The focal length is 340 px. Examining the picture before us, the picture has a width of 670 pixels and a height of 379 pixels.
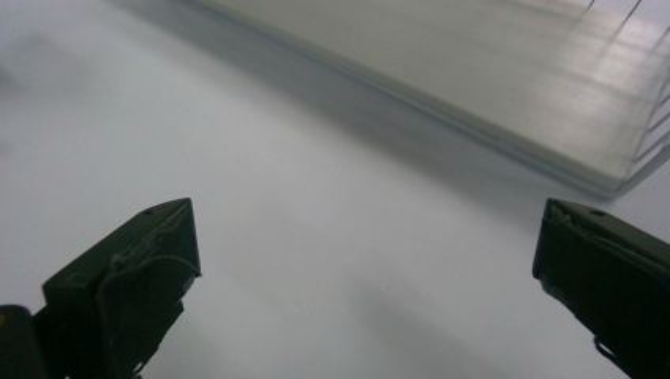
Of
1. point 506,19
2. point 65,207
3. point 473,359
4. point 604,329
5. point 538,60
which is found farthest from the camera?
point 506,19

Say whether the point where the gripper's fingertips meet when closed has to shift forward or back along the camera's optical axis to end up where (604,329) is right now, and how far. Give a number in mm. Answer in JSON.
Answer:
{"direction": "back", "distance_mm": 43}

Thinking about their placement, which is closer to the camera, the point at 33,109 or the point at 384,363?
the point at 384,363

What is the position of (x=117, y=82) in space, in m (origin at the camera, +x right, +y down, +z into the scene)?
(-0.159, -0.079, 0.250)

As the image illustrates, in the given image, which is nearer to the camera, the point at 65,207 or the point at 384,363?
the point at 384,363

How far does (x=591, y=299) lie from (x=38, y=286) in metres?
0.22

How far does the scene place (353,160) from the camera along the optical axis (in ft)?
0.65

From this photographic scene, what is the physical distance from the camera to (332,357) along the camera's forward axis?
14.2 cm

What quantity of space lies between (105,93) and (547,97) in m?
0.29

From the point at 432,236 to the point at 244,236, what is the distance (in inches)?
3.72

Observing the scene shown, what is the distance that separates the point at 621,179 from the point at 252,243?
184 mm

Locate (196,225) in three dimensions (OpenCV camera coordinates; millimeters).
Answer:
(-72, 18, 181)

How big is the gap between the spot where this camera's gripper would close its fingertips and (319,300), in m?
0.06

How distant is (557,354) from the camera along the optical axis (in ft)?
0.45

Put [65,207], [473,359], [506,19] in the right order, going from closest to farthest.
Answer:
[473,359] → [65,207] → [506,19]

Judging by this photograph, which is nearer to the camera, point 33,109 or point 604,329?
point 604,329

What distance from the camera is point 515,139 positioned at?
0.608 ft

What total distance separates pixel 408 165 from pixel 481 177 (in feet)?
0.13

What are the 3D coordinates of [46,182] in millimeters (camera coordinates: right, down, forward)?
(-171, -5, 203)

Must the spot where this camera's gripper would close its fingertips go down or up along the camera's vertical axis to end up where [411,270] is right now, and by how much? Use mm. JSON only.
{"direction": "down", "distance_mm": 30}

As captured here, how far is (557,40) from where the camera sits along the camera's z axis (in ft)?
0.76

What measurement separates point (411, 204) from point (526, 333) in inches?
3.00

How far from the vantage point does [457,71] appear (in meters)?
0.21

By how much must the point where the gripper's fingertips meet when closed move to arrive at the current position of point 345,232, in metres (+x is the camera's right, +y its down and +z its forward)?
(-0.003, 0.013, 0.061)

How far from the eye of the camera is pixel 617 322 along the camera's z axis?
67 mm

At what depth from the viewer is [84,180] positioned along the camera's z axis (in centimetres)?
20.2

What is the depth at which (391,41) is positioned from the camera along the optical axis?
236mm
